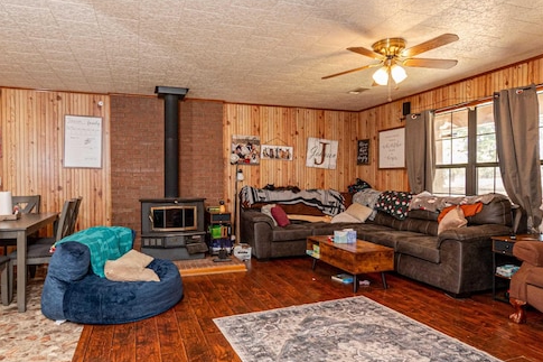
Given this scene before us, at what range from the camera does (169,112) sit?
540cm

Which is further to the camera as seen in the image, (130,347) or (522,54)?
(522,54)

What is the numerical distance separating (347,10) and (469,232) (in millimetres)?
2447

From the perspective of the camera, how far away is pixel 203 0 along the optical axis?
105 inches

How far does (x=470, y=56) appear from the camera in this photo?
4072mm

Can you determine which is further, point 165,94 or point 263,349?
point 165,94

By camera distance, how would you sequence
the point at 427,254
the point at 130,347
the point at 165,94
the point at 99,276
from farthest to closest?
the point at 165,94, the point at 427,254, the point at 99,276, the point at 130,347

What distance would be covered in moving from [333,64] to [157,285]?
10.1 feet

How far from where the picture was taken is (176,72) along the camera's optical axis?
4.47 metres

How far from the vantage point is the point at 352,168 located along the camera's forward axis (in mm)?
7190

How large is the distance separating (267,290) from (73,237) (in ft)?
6.45

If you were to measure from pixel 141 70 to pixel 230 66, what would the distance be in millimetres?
1095

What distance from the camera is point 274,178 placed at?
6.55 metres

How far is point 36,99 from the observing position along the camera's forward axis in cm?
514

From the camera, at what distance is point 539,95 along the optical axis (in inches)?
167

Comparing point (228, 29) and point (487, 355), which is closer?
point (487, 355)

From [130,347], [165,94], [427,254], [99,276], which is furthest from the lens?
[165,94]

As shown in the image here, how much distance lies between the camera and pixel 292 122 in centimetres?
668

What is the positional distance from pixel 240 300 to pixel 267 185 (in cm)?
313

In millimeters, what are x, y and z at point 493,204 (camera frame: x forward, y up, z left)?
(4228, -266, -2480)

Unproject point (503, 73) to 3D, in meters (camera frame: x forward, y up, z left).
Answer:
(4.48, 1.28, -2.74)

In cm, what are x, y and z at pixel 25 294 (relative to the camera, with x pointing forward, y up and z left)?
(308, -101, 219)

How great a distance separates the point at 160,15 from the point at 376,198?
4290 mm
